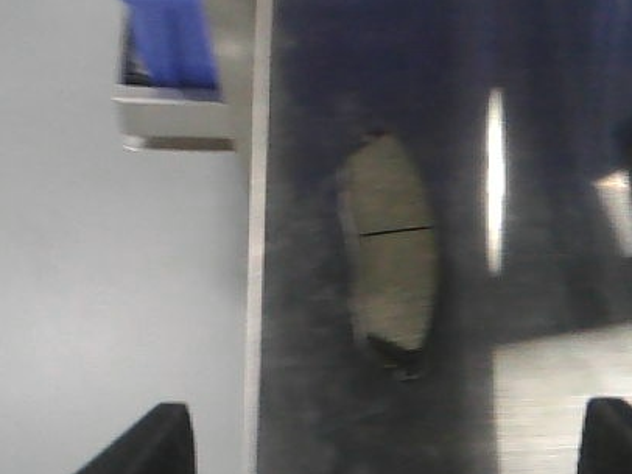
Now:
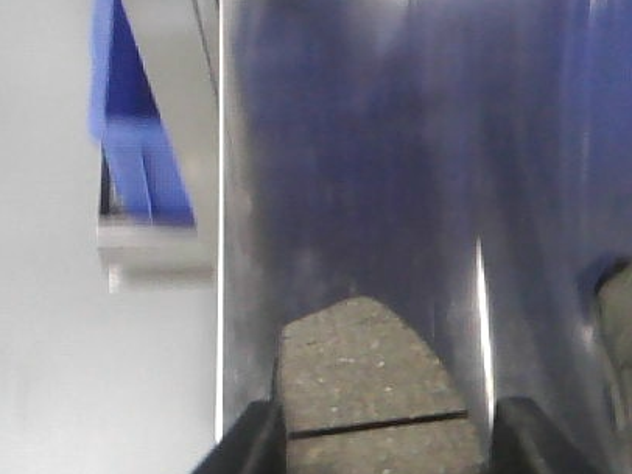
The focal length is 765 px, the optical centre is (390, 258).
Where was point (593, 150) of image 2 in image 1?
out of view
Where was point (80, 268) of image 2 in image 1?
[95, 145]
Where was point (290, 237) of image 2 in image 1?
[330, 79]
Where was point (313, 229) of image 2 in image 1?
[353, 73]
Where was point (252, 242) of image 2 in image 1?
[293, 82]
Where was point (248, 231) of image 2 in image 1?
[288, 72]
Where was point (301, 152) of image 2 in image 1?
out of view
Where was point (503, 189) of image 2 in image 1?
[543, 41]
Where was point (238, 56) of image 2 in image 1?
out of view
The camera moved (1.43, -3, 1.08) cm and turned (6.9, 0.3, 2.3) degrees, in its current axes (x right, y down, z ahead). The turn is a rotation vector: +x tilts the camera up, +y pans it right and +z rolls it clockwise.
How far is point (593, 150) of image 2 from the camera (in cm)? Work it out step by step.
Match in image 1: out of view, so can't triangulate
Depth by eye ≈ 41.0 cm
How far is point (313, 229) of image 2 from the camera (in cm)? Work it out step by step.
Match in image 1: (353, 73)
Lens distortion: small
Without the rotation = (353, 73) rotated by (-6.9, -0.3, -2.3) degrees = (344, 170)
Disparity in y = 170 - 229 = -59 px
Pixels from centre = 170 - 258 = -88 px
Depth = (focal length × move down - pixels from centre × move ahead) / disparity = (765 × (-3) - (-88) × 1.08) / (-59) = (-2295 - (-95.04)) / (-59) = -2199.96 / (-59) = 37.3 cm
